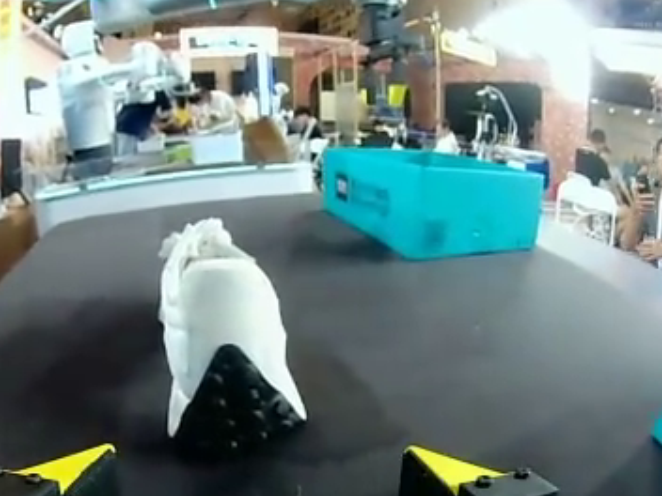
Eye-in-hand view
Ranking the spot at (587, 271) and the spot at (53, 145) by depth, the farther comes out as the spot at (53, 145).
The spot at (369, 282) has a depth from the camera of fifty centimetres.
Comparing the spot at (478, 31) and the spot at (179, 333), the more distant object is the spot at (478, 31).
The distance from the camera to the spot at (2, 132) is three hundred thirty-nine centimetres.
The spot at (70, 376) lies at roughly twenty-eight centimetres from the camera.
